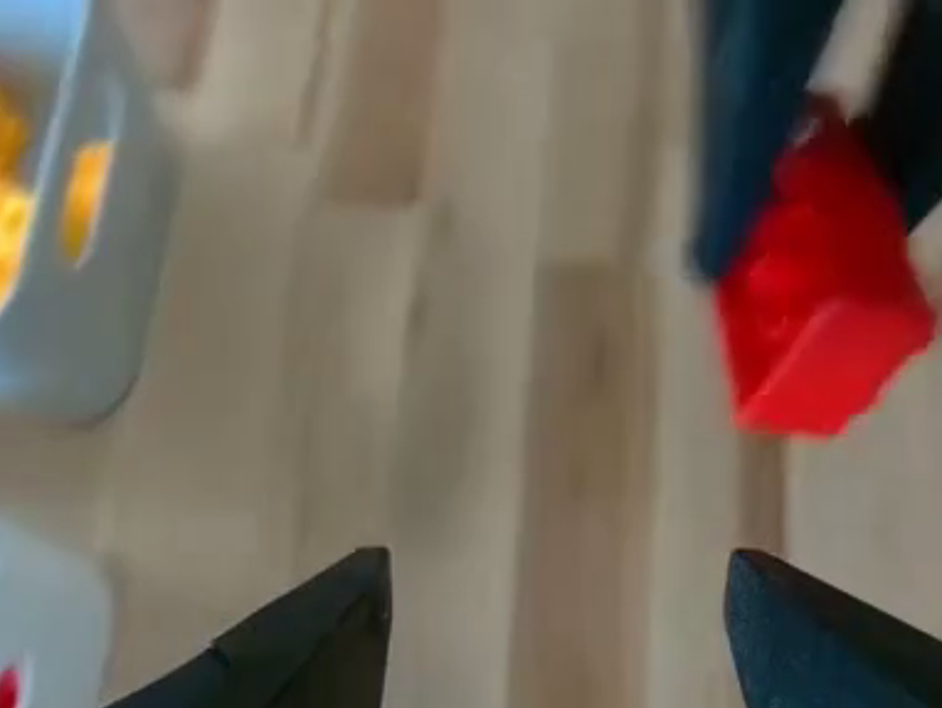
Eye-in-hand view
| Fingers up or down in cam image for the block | Up |
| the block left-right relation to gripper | Right |
